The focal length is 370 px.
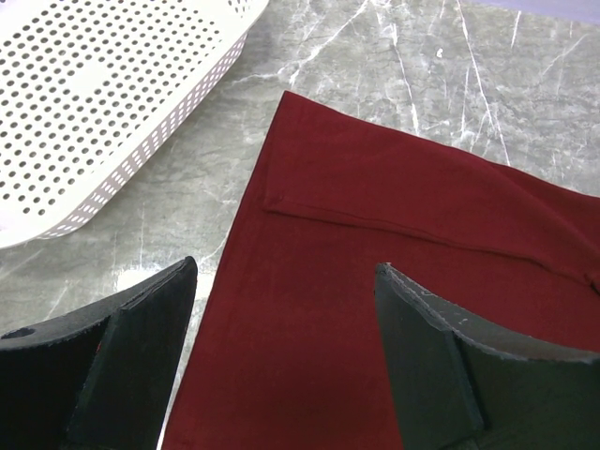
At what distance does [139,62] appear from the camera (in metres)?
0.37

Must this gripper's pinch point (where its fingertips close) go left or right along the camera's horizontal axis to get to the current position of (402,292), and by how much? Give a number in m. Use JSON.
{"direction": "right", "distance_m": 0.037}

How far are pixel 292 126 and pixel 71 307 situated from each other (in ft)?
0.87

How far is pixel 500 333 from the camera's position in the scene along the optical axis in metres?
0.08

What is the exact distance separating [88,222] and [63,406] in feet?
0.98

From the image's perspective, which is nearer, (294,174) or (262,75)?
(294,174)

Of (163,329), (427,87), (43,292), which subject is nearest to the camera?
(163,329)

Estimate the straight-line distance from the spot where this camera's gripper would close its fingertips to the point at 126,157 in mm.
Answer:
172

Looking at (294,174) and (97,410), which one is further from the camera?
(294,174)

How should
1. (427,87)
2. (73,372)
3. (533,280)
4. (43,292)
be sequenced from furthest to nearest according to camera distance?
(427,87)
(533,280)
(43,292)
(73,372)

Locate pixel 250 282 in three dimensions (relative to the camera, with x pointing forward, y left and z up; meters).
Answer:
(0.337, 0.044, -0.051)

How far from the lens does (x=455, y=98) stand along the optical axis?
0.43 metres

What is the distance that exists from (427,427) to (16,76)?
437 millimetres

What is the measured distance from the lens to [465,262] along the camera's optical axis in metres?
0.38

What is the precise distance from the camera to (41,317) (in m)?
0.30

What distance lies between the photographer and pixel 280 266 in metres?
0.34

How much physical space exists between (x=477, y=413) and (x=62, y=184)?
36.5 centimetres

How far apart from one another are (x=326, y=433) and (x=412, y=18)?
0.47 m

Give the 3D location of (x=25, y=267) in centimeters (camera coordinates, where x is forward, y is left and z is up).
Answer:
(30.9, 23.3, -3.4)

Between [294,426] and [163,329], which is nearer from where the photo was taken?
[163,329]

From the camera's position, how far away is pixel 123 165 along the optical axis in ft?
0.93

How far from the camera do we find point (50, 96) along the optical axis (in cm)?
34.4

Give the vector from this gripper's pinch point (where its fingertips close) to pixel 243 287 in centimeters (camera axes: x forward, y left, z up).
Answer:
(18.5, 4.5, -3.7)

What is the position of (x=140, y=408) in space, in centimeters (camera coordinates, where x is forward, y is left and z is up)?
(9.9, 4.3, -4.9)

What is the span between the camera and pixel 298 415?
0.32m

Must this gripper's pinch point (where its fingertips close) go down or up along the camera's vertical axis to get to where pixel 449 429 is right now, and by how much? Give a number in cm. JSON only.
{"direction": "down", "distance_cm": 2.5}

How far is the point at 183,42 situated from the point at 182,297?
342 millimetres
